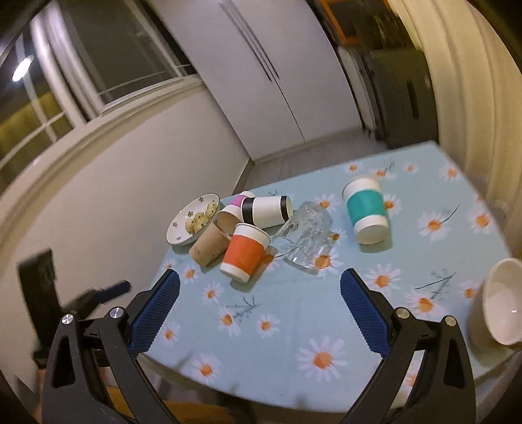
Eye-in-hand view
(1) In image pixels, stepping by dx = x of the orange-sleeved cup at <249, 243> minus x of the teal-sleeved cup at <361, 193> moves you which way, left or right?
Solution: left
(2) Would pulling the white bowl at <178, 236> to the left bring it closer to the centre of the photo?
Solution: no
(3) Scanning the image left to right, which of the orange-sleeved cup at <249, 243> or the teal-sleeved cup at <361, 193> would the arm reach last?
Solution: the teal-sleeved cup
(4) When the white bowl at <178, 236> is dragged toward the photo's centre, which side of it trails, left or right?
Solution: left
